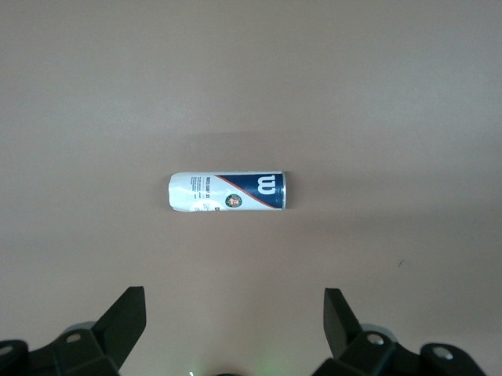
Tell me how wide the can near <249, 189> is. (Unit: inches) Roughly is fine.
about 3 in
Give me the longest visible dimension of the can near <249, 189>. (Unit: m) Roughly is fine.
about 0.21 m
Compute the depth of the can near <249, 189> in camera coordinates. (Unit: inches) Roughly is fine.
about 21 in
